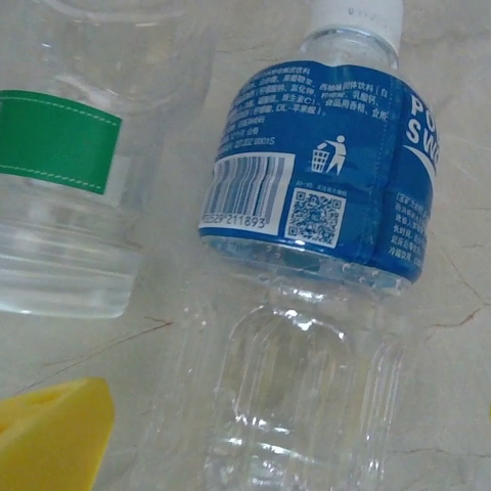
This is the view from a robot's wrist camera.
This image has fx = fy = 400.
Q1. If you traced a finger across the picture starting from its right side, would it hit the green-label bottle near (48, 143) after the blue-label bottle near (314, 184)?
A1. yes

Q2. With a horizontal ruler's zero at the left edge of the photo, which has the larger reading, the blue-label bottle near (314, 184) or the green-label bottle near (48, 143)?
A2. the blue-label bottle

